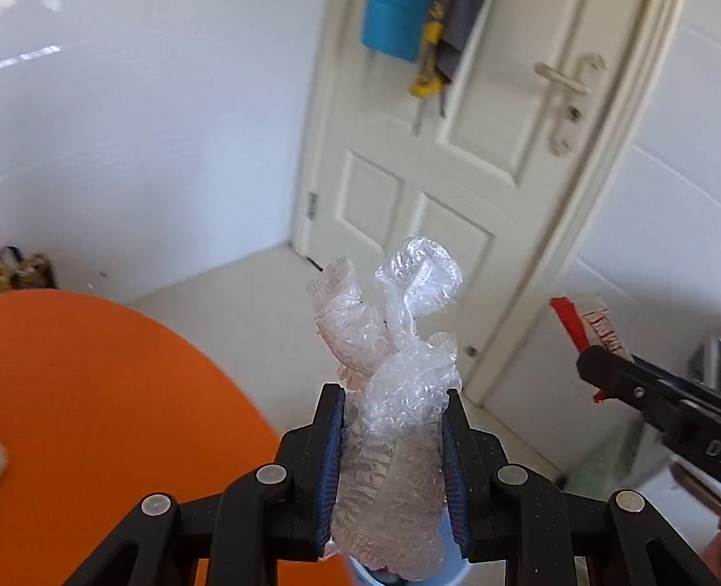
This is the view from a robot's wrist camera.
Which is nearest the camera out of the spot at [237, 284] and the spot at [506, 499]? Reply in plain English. Should be the spot at [506, 499].
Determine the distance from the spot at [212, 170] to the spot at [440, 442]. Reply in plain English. roughly 1.184 m
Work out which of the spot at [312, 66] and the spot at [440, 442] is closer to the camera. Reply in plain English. Going with the spot at [440, 442].
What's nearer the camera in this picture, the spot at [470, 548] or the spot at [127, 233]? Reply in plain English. The spot at [470, 548], it seems.
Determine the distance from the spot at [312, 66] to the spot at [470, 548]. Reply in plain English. Straight line: 1.265 m.
